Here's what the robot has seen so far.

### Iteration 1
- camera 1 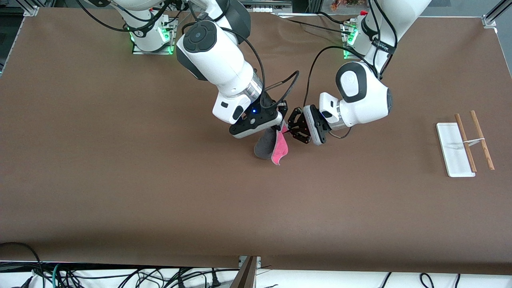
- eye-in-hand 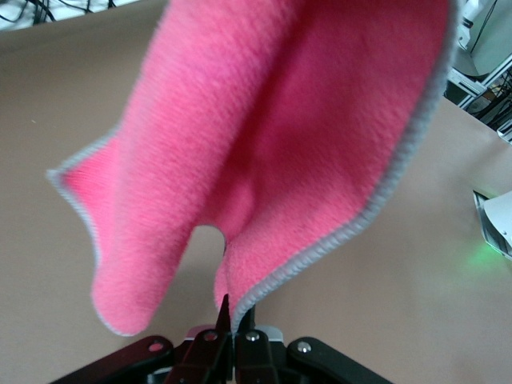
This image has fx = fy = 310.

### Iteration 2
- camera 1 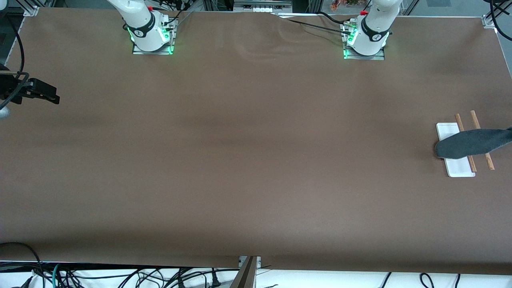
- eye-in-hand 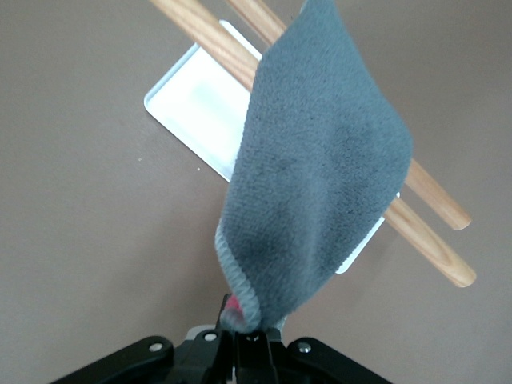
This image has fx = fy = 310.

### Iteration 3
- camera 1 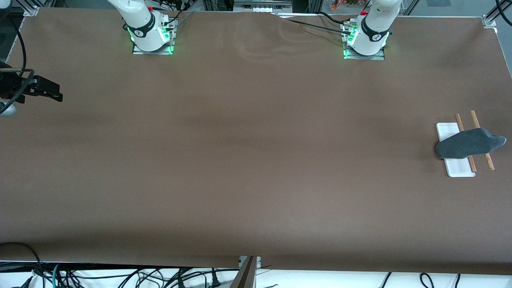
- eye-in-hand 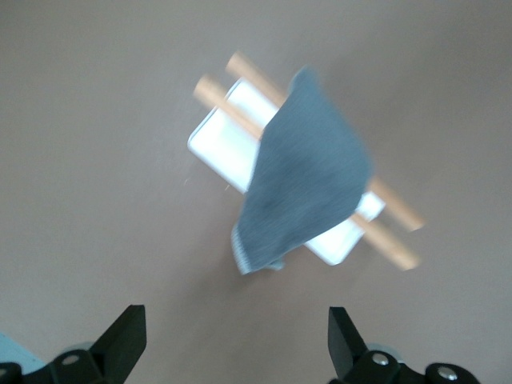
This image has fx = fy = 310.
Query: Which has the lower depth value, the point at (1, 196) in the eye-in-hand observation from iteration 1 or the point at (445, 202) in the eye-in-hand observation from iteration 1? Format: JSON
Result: {"value": "point at (1, 196) in the eye-in-hand observation from iteration 1"}
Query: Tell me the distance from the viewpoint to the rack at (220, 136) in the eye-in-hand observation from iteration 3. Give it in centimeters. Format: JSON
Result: {"value_cm": 37.1}
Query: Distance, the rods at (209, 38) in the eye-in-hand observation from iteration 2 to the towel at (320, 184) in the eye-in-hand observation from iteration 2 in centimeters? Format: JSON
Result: {"value_cm": 8.5}
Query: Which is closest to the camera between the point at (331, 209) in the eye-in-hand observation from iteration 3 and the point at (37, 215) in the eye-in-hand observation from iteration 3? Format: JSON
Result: {"value": "point at (331, 209) in the eye-in-hand observation from iteration 3"}
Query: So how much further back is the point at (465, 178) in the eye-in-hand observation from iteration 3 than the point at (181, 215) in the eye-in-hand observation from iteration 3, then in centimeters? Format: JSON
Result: {"value_cm": 5.6}
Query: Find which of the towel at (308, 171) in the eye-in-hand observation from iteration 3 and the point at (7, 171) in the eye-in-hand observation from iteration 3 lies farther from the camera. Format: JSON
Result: {"value": "point at (7, 171) in the eye-in-hand observation from iteration 3"}
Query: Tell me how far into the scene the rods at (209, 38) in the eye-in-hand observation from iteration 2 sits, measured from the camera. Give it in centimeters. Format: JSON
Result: {"value_cm": 14.4}
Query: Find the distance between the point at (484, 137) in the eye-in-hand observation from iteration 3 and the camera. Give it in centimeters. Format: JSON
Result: {"value_cm": 42.6}
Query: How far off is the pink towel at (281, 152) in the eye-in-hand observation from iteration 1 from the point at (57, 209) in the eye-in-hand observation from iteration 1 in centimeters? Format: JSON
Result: {"value_cm": 31.3}
